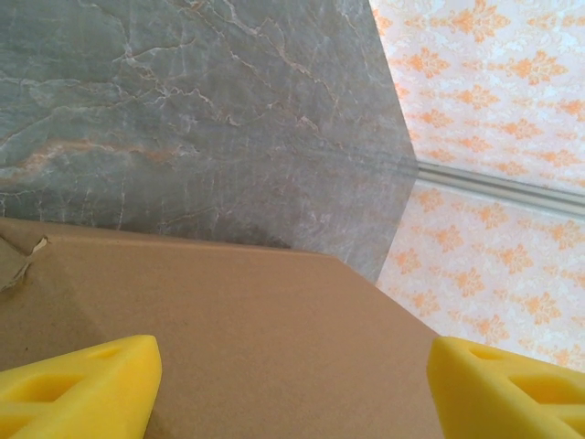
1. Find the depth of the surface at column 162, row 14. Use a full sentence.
In camera coordinates, the surface at column 162, row 14 has a depth of 189 millimetres.
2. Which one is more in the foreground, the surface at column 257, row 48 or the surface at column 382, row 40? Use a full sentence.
In this photo, of the surface at column 257, row 48 and the surface at column 382, row 40, the one closer to the camera is the surface at column 257, row 48.
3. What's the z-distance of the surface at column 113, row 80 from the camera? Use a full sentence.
Measured from the camera, the surface at column 113, row 80 is 178 millimetres away.
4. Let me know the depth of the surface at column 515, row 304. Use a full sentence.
The surface at column 515, row 304 lies at roughly 658 millimetres from the camera.
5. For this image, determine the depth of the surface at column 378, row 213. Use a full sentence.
Relative to the camera, the surface at column 378, row 213 sits at a depth of 599 millimetres.
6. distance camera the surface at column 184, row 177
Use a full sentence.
In this image, the depth of the surface at column 184, row 177 is roughly 234 millimetres.
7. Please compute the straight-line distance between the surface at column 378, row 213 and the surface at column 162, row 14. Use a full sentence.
Measured point to point, the surface at column 378, row 213 and the surface at column 162, row 14 are 475 millimetres apart.
